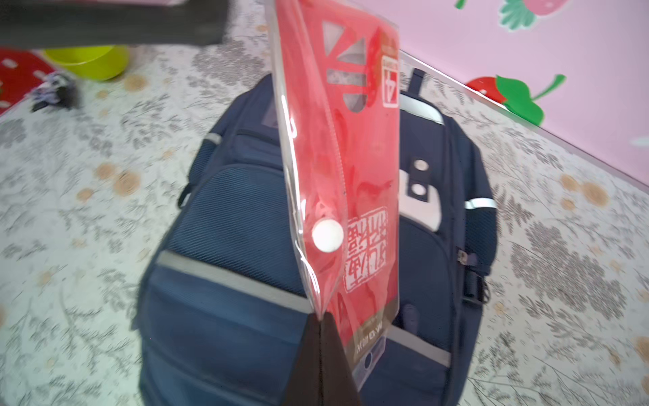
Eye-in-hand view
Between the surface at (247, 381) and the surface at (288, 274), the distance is 7.1 centimetres.
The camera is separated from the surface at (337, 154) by 9.7 centimetres.
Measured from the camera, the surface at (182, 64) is 42.0 centimetres away.
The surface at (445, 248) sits 23.1 centimetres from the camera.
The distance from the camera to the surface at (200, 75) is 41.3 centimetres.
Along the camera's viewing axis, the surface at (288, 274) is 18.8 centimetres out.
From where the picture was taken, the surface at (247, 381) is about 15.7 centimetres away.
